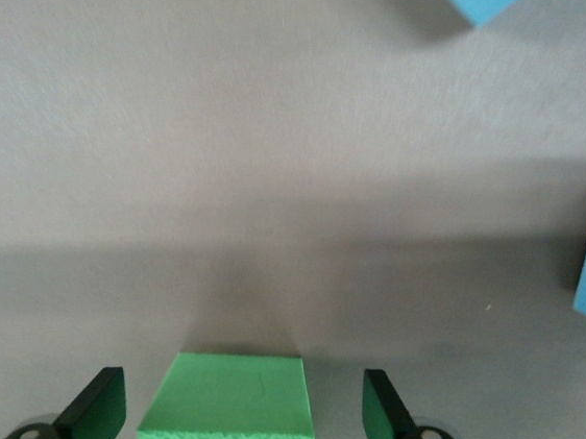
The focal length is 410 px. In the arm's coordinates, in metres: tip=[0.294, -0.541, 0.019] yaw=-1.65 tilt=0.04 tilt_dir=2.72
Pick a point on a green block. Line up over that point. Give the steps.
Green block: at (225, 436)
Spot straight below the gripper: (243, 391)
Gap right in the image ≈ -0.003 m
Gap up in the image ≈ 0.003 m
Image right, in the arm's axes = (cos(yaw), sin(yaw)) = (cos(-1.65), sin(-1.65)) = (-0.079, -0.997)
Image up, in the arm's axes = (-sin(yaw), cos(yaw)) = (0.997, -0.079)
Move = gap right × image right + gap up × image up = -0.003 × (-0.079, -0.997) + 0.003 × (0.997, -0.079) = (0.003, 0.003) m
New position = tip + move = (0.294, -0.541) + (0.003, 0.003) = (0.297, -0.538) m
Length of the move = √(0.003² + 0.003²) = 0.004 m
Lined up before moving (within 0.02 m)? 0.004 < 0.02, so yes
